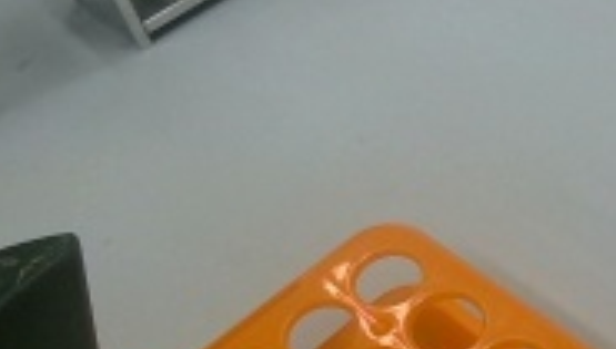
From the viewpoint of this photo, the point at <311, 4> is 40.1 centimeters away.
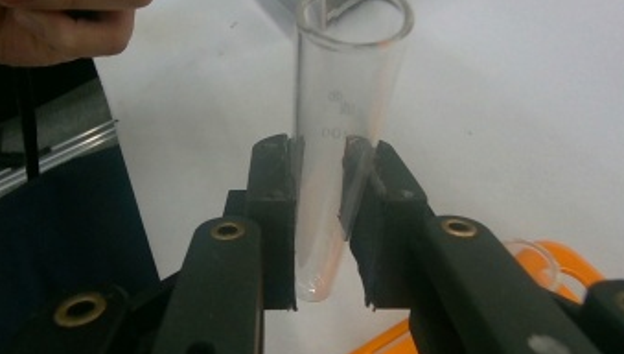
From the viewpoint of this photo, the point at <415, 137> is 26.4 centimeters away.
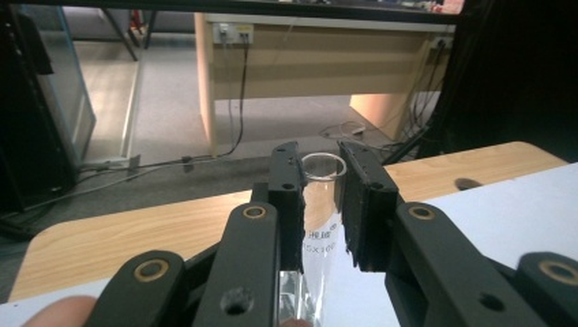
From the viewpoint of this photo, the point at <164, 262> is 6.1 centimeters away.
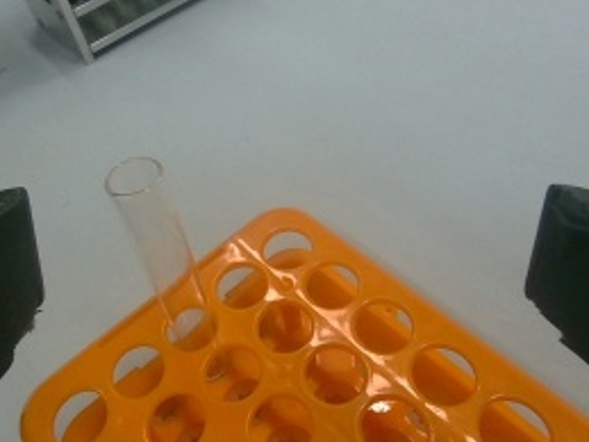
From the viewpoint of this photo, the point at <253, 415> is 14.7 centimeters away.
